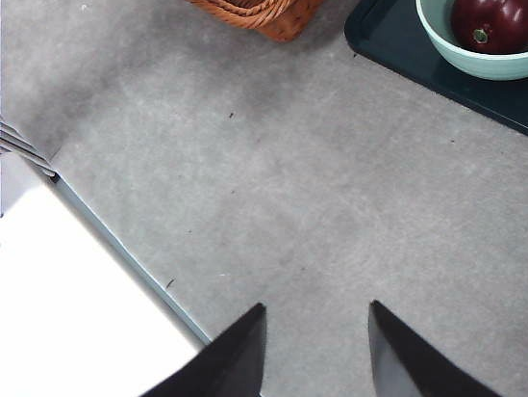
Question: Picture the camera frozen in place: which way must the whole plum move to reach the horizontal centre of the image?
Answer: Left

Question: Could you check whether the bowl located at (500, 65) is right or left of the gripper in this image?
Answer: Right

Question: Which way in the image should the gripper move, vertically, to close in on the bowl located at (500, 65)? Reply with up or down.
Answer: Up

